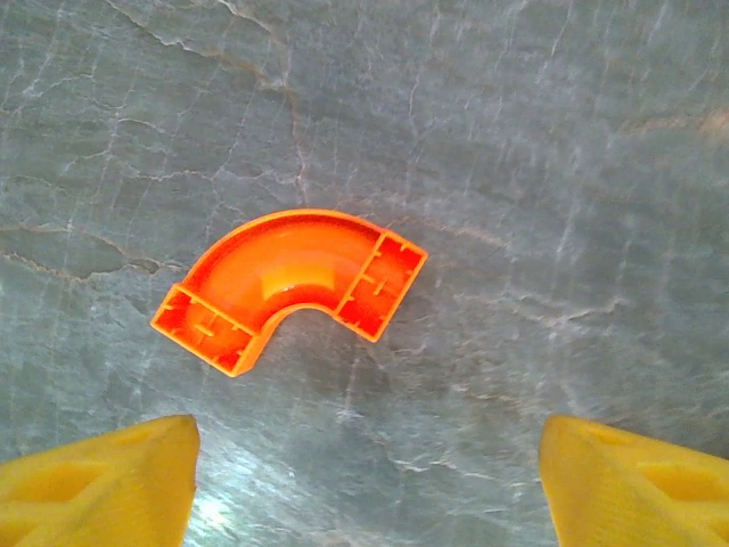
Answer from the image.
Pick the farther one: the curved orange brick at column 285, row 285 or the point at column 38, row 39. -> the point at column 38, row 39
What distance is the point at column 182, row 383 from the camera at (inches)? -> about 6.1 in
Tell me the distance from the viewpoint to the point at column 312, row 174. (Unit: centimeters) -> about 15.8 cm
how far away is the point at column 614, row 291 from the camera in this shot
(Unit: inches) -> about 5.9 in
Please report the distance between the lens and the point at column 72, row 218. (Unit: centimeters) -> about 16.2 cm
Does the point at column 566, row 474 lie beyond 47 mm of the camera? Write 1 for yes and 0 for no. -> 1
